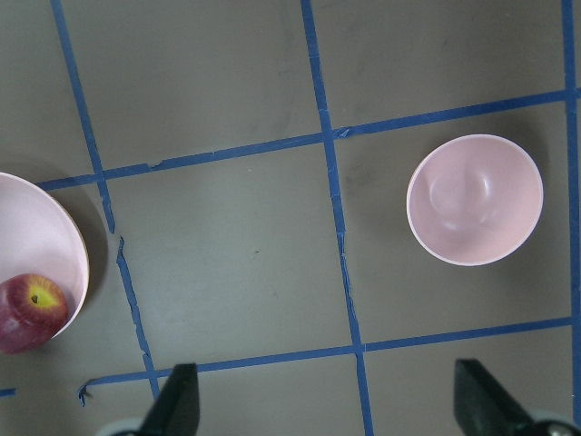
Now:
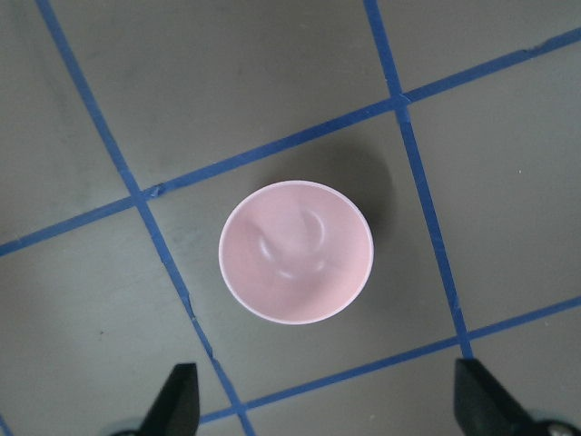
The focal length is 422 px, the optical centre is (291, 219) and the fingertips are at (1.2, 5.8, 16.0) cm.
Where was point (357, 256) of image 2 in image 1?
[520, 216]
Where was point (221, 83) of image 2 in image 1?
[426, 49]
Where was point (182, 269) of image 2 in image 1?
[345, 207]
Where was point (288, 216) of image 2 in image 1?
[456, 175]
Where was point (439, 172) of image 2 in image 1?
out of view
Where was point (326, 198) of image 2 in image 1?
[504, 158]
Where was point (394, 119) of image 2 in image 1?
[563, 109]
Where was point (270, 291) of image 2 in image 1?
[427, 236]
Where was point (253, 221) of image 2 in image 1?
[431, 171]
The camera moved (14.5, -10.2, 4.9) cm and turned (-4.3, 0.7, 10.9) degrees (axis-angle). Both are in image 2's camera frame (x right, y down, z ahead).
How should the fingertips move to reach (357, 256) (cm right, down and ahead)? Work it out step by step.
In image 1: (520, 216)
Lens distortion: small
Corrected for the turn = (520, 216) rotated by (4.3, -0.7, -10.9) degrees = (507, 142)
Parallax in x = 507 − 357 = 150 px
Pixels from centre = 507 − 291 = 216 px
Depth = (focal length × move right − pixels from centre × move ahead) ÷ parallax = (422 × 14.5 − 216 × 4.9) ÷ 150 = (6119 − 1058.4) ÷ 150 = 5060.6 ÷ 150 = 33.7 cm
Right of the camera = (x − centre x) × depth ÷ focal length = (357 − 291) × 33.7 ÷ 422 = 5.3 cm
Down from the camera = (y − centre y) × depth ÷ focal length = (256 − 219) × 33.7 ÷ 422 = 3.0 cm
Offset = (right, down, depth) − fingertips = (5.3, 3.0, 33.7) − (1.2, 5.8, 16.0) = (4.1, -2.8, 17.7) cm
Would closing now pinch that exact spot? no
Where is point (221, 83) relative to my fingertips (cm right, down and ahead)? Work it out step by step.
In image 1: (426, 49)
Lens distortion: small
Corrected for the turn = (426, 49) rotated by (4.3, -0.7, -10.9) degrees = (386, -11)
Parallax in x = 386 − 221 = 165 px
Pixels from centre = 386 − 291 = 95 px
Depth = (focal length × move right − pixels from centre × move ahead) ÷ parallax = (422 × 14.5 − 95 × 4.9) ÷ 165 = (6119 − 465.5) ÷ 165 = 5653.5 ÷ 165 = 34.3 cm
Right of the camera = (x − centre x) × depth ÷ focal length = (221 − 291) × 34.3 ÷ 422 = -5.7 cm
Down from the camera = (y − centre y) × depth ÷ focal length = (83 − 219) × 34.3 ÷ 422 = -11.1 cm
Offset = (right, down, depth) − fingertips = (-5.7, -11.1, 34.3) − (1.2, 5.8, 16.0) = (-6.9, -16.9, 18.3) cm
Would closing now pinch that exact spot? no
